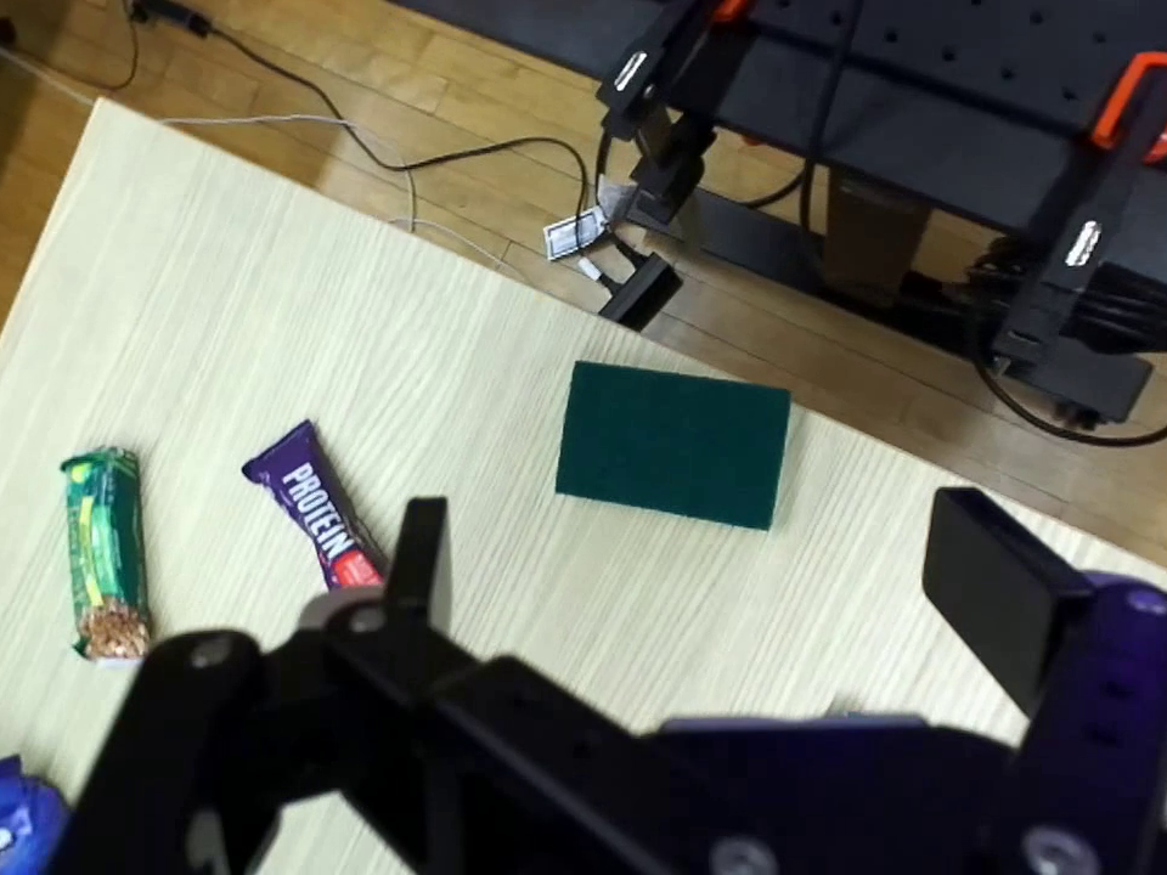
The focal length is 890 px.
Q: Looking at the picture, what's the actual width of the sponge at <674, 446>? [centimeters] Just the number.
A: 7
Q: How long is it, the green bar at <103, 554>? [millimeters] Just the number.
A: 129
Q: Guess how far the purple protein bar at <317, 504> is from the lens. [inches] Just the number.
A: 19
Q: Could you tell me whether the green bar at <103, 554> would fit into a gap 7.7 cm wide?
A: Yes
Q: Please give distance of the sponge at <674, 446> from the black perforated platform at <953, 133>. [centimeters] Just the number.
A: 19
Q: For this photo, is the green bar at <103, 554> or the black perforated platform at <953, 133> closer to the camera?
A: black perforated platform
